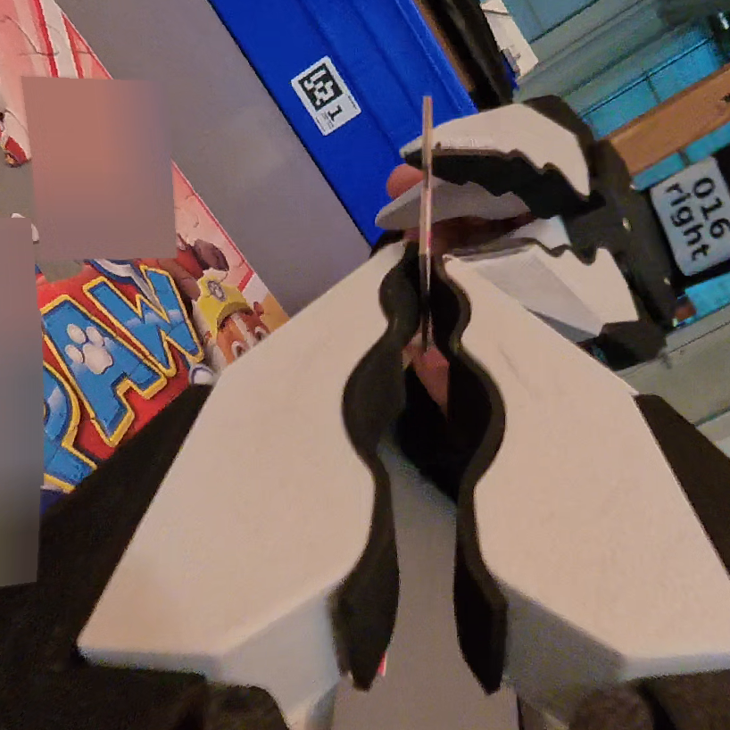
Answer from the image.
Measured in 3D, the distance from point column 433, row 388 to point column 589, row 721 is 25.7 cm.
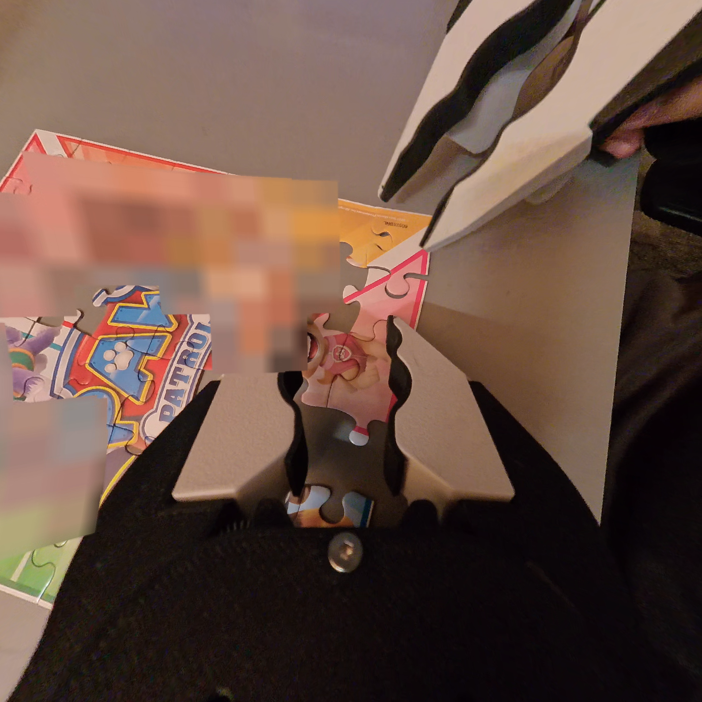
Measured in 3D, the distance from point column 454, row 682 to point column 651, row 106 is 18.5 cm.
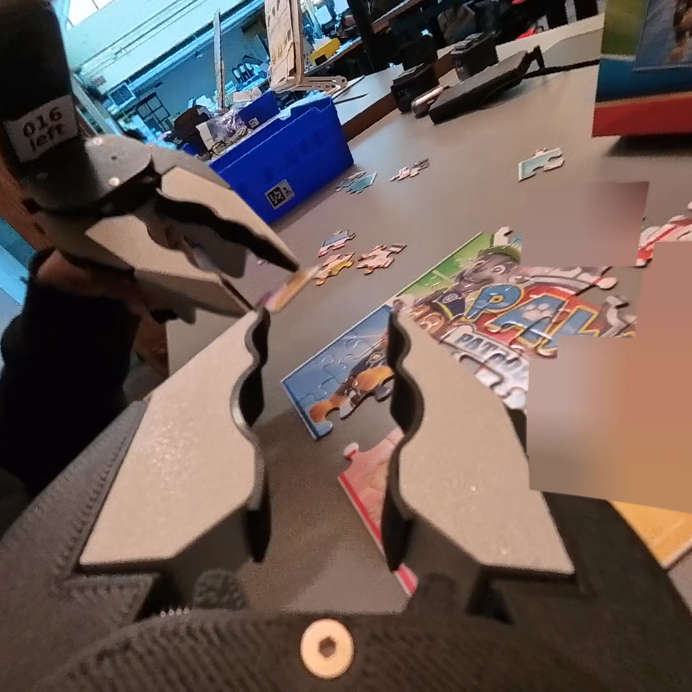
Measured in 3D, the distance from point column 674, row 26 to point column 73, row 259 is 37.9 cm.
